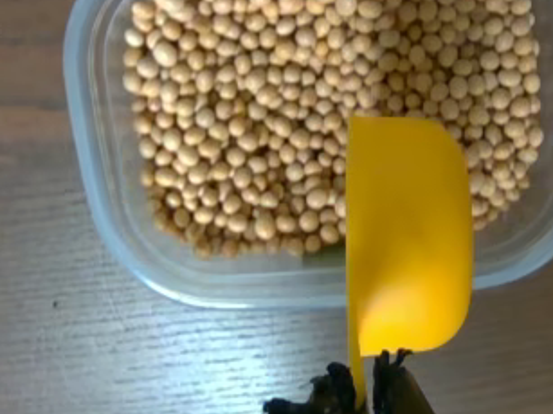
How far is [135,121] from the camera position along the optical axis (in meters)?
0.195

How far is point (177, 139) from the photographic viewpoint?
198mm

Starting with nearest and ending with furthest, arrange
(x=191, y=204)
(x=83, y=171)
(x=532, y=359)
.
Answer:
(x=83, y=171) → (x=191, y=204) → (x=532, y=359)

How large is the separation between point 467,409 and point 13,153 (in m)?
0.241

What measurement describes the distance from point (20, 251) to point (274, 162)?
13.2cm

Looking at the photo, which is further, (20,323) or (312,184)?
(20,323)

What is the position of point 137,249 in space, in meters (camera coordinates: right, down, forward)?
(-0.043, 0.013, 0.190)

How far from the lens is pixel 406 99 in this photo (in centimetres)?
19.2

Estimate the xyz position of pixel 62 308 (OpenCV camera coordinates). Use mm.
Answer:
(-95, 46, 275)

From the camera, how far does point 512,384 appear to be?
0.923 ft

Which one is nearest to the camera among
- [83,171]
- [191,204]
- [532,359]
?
[83,171]

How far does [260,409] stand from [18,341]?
0.383 feet

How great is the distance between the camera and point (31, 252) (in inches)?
10.54

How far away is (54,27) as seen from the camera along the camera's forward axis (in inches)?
9.44

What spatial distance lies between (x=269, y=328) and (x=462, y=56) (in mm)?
151

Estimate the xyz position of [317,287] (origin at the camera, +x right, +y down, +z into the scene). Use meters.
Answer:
(0.014, 0.026, 0.192)

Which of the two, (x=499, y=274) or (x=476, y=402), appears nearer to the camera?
(x=499, y=274)

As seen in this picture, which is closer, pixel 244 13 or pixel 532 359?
pixel 244 13

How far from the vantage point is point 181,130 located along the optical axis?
0.653 feet

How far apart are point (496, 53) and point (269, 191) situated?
89 millimetres

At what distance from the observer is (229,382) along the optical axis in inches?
11.21

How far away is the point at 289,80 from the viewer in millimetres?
191

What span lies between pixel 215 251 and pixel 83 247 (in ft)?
0.294
